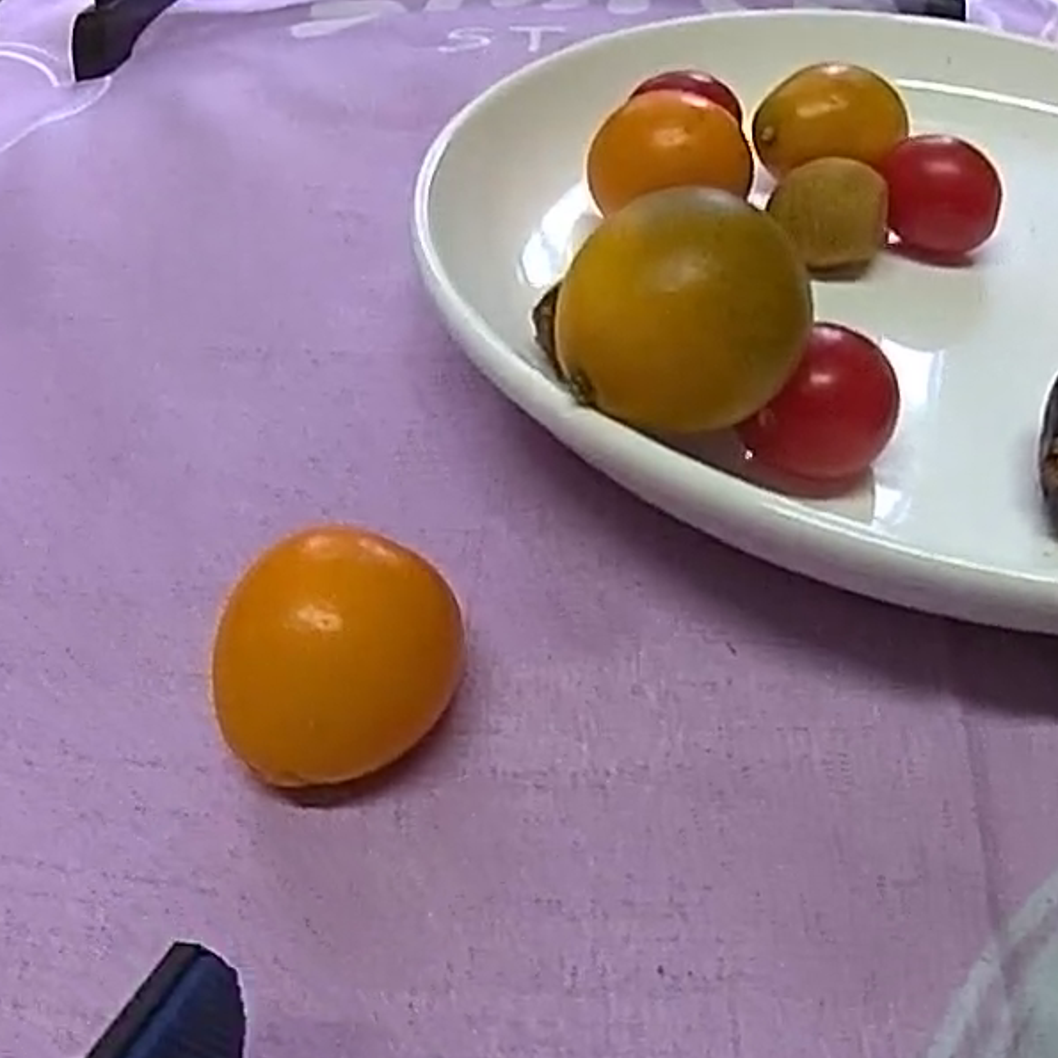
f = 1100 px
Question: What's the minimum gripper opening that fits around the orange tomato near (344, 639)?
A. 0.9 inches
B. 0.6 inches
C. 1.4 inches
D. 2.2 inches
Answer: C.

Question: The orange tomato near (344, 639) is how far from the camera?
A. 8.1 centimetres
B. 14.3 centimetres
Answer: B.

